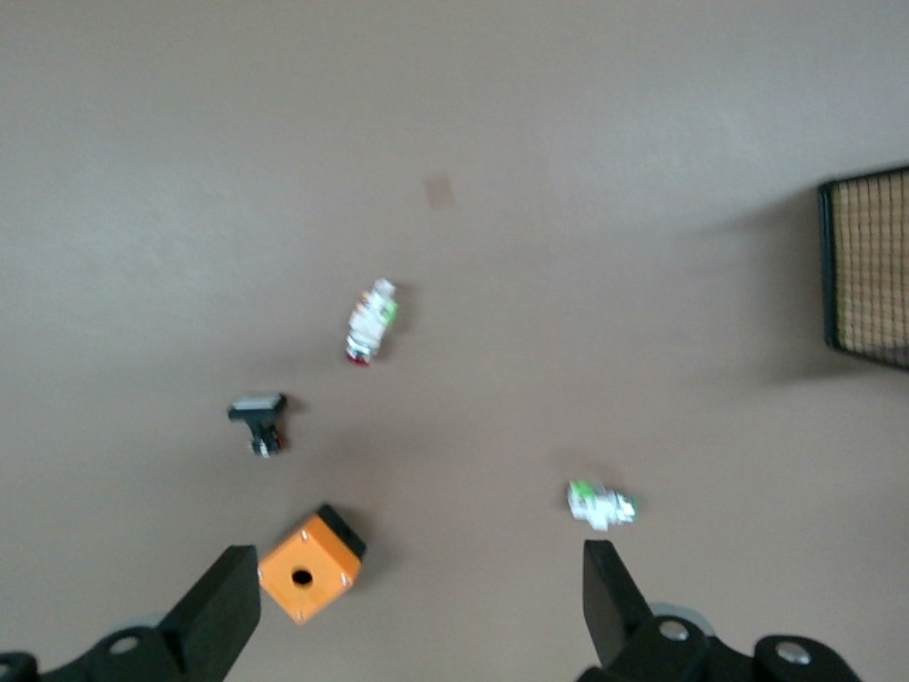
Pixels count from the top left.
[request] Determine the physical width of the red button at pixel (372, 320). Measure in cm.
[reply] 3.9 centimetres
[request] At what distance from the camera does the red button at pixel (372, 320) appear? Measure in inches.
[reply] 20.2 inches
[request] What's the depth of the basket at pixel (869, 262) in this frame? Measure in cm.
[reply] 48.3 centimetres
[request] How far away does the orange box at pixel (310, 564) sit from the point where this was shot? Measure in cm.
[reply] 52.9 centimetres
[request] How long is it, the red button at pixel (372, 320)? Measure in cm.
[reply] 8.2 centimetres
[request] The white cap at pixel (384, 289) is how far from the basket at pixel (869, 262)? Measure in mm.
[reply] 437 millimetres
